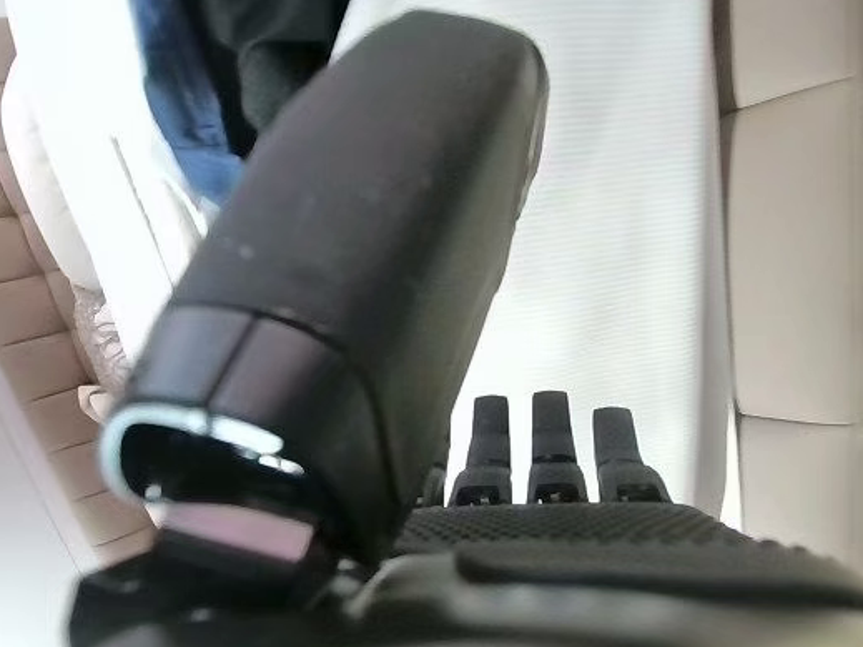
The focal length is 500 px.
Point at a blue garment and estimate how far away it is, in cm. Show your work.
Location: (182, 97)
Edges: (150, 104), (211, 82)
Apparent size = sqrt((211 - 150)^2 + (104 - 82)^2) = 65 px
True size: about 4.0 cm
Distance from the camera = focal length * true size / apparent size = 500 * 4.0 / 65 = 30.8 cm
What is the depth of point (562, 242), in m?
0.32
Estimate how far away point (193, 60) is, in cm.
30.3
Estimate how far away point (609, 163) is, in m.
0.31
